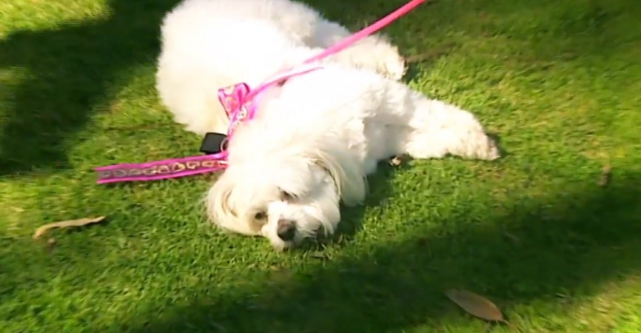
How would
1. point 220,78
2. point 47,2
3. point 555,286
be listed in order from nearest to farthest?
point 555,286 → point 220,78 → point 47,2

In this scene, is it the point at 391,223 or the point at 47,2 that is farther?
the point at 47,2

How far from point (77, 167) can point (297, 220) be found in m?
1.01

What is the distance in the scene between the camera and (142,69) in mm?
3357

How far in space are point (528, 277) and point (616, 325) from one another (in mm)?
272

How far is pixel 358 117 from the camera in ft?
8.20

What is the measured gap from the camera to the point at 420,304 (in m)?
2.17

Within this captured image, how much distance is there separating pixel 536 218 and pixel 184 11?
1643 millimetres

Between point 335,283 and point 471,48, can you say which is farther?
point 471,48

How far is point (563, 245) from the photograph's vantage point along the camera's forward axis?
2291mm

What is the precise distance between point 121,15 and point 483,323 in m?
2.46

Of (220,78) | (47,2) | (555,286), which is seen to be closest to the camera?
(555,286)

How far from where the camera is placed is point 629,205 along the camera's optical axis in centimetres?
240

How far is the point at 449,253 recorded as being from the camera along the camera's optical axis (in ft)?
7.63

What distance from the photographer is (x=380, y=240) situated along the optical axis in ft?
7.94

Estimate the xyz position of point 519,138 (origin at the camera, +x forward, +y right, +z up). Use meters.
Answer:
(2.73, 0.72, 0.10)

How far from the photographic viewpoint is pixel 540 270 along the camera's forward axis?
7.30 feet

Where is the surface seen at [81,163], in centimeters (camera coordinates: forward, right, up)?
(288, -91, 1)

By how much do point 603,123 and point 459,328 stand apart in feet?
3.64

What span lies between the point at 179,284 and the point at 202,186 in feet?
1.51

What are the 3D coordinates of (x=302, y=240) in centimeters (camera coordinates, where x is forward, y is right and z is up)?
(240, -6, -23)

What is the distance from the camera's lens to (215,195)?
239 cm
